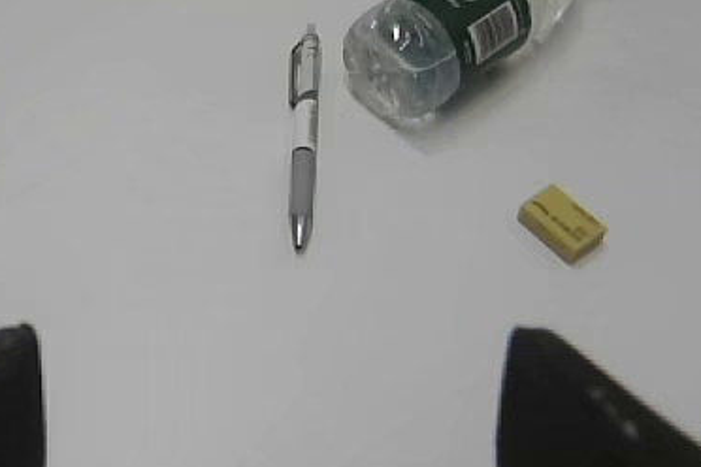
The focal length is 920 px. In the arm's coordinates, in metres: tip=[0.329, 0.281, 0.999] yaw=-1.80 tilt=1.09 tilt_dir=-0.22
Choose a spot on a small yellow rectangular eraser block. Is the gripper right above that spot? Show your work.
Small yellow rectangular eraser block: pixel (558, 221)
Going straight down, the gripper lands: below the picture
Gap right in the picture ≈ 0.133 m
Gap up in the picture ≈ 0.195 m
Picture right, in the arm's axes = (cos(yaw), sin(yaw)) = (cos(-1.80), sin(-1.80)) = (-0.227, -0.974)
Picture up, in the arm's axes = (-sin(yaw), cos(yaw)) = (0.974, -0.227)
Move = gap right * picture right + gap up * picture up = 0.133 * (-0.227, -0.974) + 0.195 * (0.974, -0.227) = (0.160, -0.174) m
Target = tip + move = (0.329, 0.281) + (0.160, -0.174) = (0.489, 0.107) m
Distance to move = sqrt(0.160^2 + (-0.174)^2) = 0.236 m
Lined up (within 0.02 m)? 0.236 >= 0.02, so no
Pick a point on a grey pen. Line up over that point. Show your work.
Grey pen: pixel (308, 55)
Going straight down, the gripper lands: below the picture
Gap right in the picture ≈ 0.025 m
Gap up in the picture ≈ 0.307 m
Picture right, in the arm's axes = (cos(yaw), sin(yaw)) = (cos(-1.80), sin(-1.80)) = (-0.227, -0.974)
Picture up, in the arm's axes = (-sin(yaw), cos(yaw)) = (0.974, -0.227)
Move = gap right * picture right + gap up * picture up = 0.025 * (-0.227, -0.974) + 0.307 * (0.974, -0.227) = (0.293, -0.094) m
Target = tip + move = (0.329, 0.281) + (0.293, -0.094) = (0.622, 0.187) m
Distance to move = sqrt(0.293^2 + (-0.094)^2) = 0.308 m
Lined up before moving (within 0.02 m)? 0.308 >= 0.02, so no
